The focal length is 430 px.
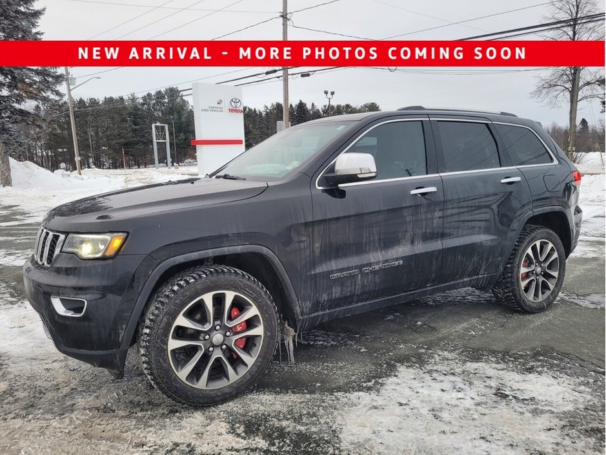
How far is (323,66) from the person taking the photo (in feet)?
64.4

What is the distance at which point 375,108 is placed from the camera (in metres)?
66.5

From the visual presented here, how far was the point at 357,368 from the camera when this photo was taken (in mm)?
3045

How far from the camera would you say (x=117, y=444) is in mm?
2259

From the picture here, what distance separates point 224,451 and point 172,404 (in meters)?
0.61

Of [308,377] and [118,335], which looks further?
[308,377]

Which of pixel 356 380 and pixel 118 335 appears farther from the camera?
pixel 356 380

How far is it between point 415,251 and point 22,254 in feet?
20.0

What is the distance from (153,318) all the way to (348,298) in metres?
1.32

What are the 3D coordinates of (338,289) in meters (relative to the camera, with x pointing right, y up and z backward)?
(0.24, -0.43, -2.98)

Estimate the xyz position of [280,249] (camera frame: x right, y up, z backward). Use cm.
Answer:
(-14, -14, -273)

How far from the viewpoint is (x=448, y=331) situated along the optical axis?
3.69 metres

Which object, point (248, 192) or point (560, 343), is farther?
point (560, 343)

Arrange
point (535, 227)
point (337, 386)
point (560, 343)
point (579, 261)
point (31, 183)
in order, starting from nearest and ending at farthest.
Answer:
1. point (337, 386)
2. point (560, 343)
3. point (535, 227)
4. point (579, 261)
5. point (31, 183)

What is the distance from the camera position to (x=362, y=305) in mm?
3131

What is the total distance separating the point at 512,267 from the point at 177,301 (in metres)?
2.99

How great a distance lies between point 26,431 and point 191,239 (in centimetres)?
137

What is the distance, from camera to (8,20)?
20.7m

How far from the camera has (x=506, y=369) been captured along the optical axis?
3023 millimetres

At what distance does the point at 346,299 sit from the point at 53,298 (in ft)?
5.95

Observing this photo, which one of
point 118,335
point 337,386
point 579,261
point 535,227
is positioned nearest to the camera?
point 118,335

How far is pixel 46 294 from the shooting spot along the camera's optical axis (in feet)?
7.91

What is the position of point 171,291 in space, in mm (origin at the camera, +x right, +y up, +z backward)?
(-743, -362, -2441)
